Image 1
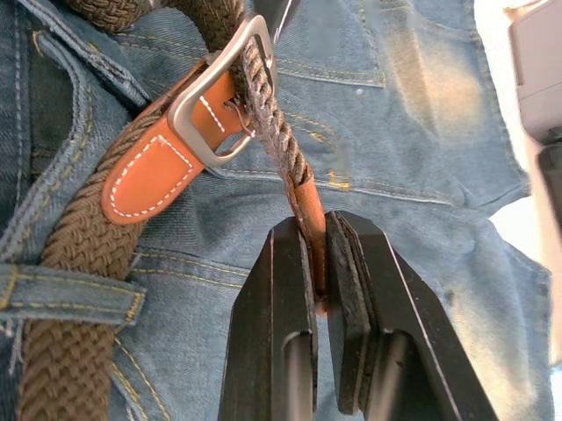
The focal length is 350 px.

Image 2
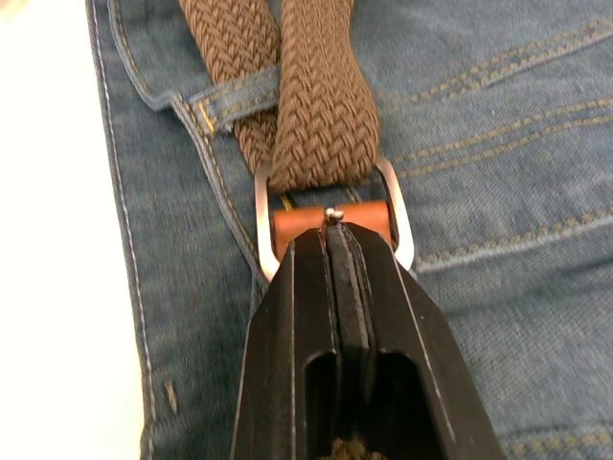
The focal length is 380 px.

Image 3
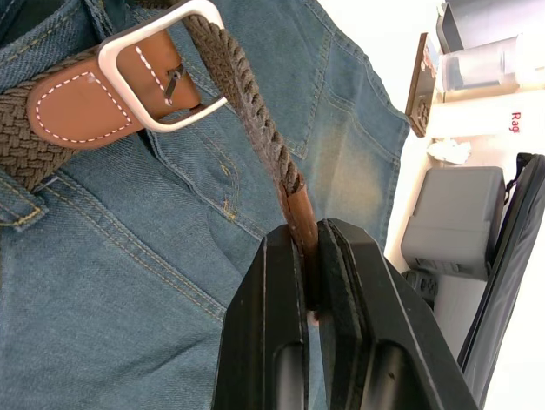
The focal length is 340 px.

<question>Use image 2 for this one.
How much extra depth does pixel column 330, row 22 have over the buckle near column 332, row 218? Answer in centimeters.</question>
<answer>2.6 centimetres</answer>
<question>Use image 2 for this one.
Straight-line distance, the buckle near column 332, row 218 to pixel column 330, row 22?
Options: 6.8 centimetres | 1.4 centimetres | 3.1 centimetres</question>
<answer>6.8 centimetres</answer>
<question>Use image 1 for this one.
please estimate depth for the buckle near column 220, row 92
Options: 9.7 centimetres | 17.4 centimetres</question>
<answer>9.7 centimetres</answer>
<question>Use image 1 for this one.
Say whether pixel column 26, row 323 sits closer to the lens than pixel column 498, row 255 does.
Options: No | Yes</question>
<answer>Yes</answer>
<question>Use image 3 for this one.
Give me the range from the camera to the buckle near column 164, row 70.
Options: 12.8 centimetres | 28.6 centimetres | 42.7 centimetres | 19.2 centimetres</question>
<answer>12.8 centimetres</answer>
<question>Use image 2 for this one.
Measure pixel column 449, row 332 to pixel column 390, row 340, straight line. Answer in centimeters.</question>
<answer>1.1 centimetres</answer>
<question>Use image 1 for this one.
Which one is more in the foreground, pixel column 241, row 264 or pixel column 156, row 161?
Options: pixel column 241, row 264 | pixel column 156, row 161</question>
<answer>pixel column 156, row 161</answer>
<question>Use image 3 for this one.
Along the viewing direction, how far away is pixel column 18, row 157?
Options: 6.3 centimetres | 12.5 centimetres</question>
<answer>12.5 centimetres</answer>
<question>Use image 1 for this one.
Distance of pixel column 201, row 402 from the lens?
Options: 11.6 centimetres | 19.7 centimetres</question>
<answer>11.6 centimetres</answer>
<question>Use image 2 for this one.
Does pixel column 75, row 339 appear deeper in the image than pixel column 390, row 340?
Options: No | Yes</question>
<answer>Yes</answer>
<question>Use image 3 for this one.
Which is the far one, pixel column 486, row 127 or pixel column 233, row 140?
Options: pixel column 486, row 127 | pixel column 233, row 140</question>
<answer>pixel column 486, row 127</answer>
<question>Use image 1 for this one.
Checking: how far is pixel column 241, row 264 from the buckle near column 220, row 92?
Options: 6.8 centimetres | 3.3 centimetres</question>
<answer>6.8 centimetres</answer>
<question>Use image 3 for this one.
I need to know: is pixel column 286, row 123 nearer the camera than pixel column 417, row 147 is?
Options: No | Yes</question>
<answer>Yes</answer>
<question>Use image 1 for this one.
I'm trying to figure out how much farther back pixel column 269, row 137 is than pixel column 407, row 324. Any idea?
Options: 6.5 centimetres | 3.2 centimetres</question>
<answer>3.2 centimetres</answer>
